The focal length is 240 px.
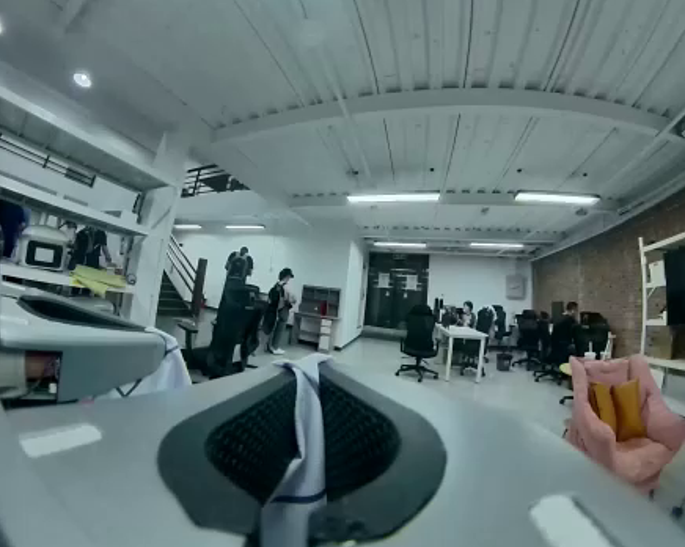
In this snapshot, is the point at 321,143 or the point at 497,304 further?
the point at 497,304

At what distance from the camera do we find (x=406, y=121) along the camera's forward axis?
2.012 m

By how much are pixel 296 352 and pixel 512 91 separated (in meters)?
4.567

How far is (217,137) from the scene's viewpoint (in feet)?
7.082

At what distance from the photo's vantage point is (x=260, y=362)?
336.4 centimetres

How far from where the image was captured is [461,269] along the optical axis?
208.18 inches

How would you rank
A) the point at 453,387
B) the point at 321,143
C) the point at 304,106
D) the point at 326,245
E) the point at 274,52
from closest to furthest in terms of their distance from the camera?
the point at 274,52 < the point at 304,106 < the point at 321,143 < the point at 453,387 < the point at 326,245

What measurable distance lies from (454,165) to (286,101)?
2.076 metres

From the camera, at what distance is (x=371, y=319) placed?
572.2 centimetres

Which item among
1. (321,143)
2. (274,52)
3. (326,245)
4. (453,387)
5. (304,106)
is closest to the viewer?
(274,52)

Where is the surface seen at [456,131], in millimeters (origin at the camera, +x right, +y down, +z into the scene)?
(1175, -1377, 2030)

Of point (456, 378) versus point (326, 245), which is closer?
point (456, 378)

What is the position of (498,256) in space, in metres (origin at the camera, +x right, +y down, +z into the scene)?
(3.691, -0.316, 5.163)

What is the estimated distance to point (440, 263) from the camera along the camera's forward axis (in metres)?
5.383

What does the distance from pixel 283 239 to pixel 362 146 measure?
3159mm

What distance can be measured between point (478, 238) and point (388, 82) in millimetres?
4061

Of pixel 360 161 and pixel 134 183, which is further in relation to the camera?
pixel 360 161

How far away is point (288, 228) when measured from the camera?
5149 mm

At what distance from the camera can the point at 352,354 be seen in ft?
14.820

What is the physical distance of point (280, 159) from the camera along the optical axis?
2858 mm

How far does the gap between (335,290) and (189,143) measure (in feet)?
11.952

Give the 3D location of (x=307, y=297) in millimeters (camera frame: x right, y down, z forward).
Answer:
(-736, 520, 4952)

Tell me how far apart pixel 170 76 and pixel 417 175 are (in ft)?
9.995
